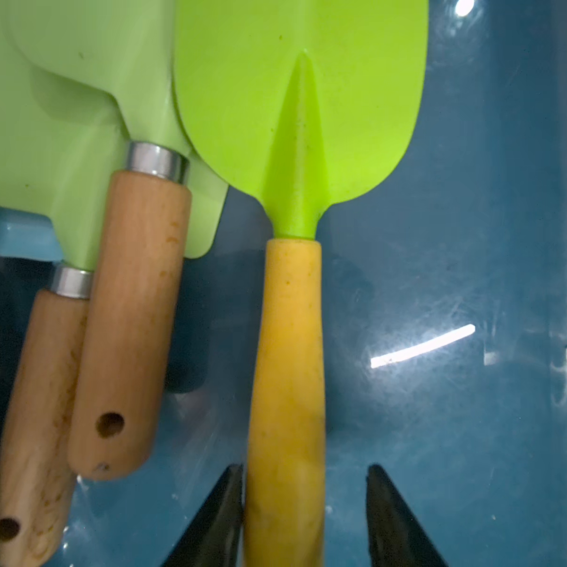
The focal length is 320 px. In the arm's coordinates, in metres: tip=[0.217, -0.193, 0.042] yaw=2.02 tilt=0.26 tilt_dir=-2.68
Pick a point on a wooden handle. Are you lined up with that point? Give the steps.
Wooden handle: at (284, 489)
Where the gripper would land: (310, 454)
Offset right in the image ~ -0.006 m
Offset up in the image ~ 0.006 m, ignoring height (the point only appears below the landing spot because of the viewpoint)
Image right, in the arm's axes = (cos(yaw), sin(yaw)) = (cos(2.02), sin(2.02)) = (-0.434, 0.901)
Image up, in the arm's axes = (-sin(yaw), cos(yaw)) = (-0.901, -0.434)
Move = offset right * image right + offset up * image up = -0.006 * (-0.434, 0.901) + 0.006 * (-0.901, -0.434) = (-0.003, -0.008) m
Goal = tip + move = (0.217, -0.193) + (-0.003, -0.008) = (0.214, -0.201) m
Length of the move = sqrt((-0.003)**2 + (-0.008)**2) = 0.009 m
Lined up (within 0.02 m)? 0.009 < 0.02, so yes
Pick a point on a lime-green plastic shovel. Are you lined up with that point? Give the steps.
Lime-green plastic shovel: at (300, 79)
Where the gripper would land: (310, 454)
Offset right in the image ~ -0.002 m
Offset up in the image ~ 0.099 m
Image right, in the arm's axes = (cos(yaw), sin(yaw)) = (cos(2.02), sin(2.02)) = (-0.434, 0.901)
Image up, in the arm's axes = (-sin(yaw), cos(yaw)) = (-0.901, -0.434)
Move = offset right * image right + offset up * image up = -0.002 * (-0.434, 0.901) + 0.099 * (-0.901, -0.434) = (-0.088, -0.045) m
Goal = tip + move = (0.217, -0.193) + (-0.088, -0.045) = (0.129, -0.238) m
Length of the move = sqrt((-0.088)**2 + (-0.045)**2) = 0.099 m
Lined up (within 0.02 m)? 0.099 >= 0.02, so no
